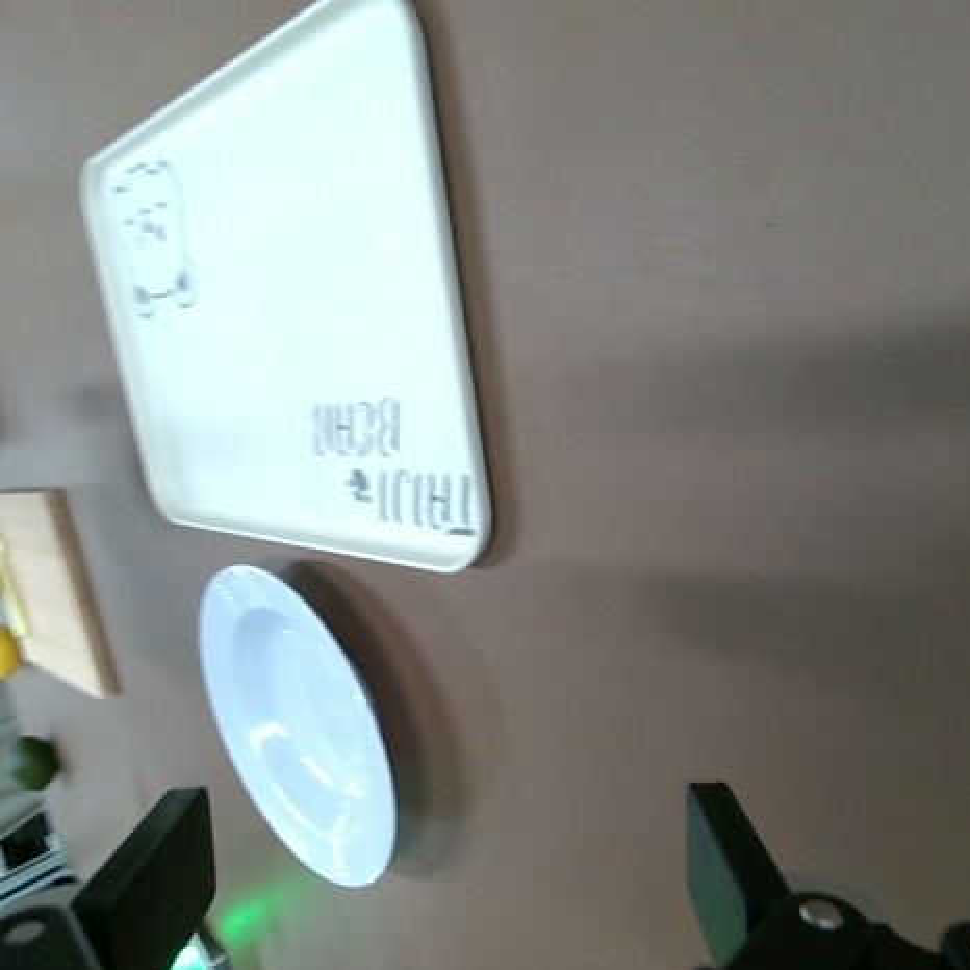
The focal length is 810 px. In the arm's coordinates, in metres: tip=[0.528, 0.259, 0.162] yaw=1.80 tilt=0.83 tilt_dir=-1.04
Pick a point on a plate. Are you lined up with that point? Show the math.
Plate: at (294, 725)
Going straight down, the gripper lands at: (814, 565)
Gap right in the image: about -0.348 m
Gap up in the image: about -0.226 m
Image right, in the arm's axes = (cos(yaw), sin(yaw)) = (cos(1.80), sin(1.80)) = (-0.227, 0.974)
Image up, in the arm's axes = (-sin(yaw), cos(yaw)) = (-0.974, -0.227)
Move = gap right * image right + gap up * image up = -0.348 * (-0.227, 0.974) + (-0.226) * (-0.974, -0.227) = (0.299, -0.288) m
Target = tip + move = (0.528, 0.259) + (0.299, -0.288) = (0.827, -0.029) m
Distance to move = sqrt(0.299^2 + (-0.288)^2) = 0.415 m
Lined up (within 0.02 m)? 0.415 >= 0.02, so no
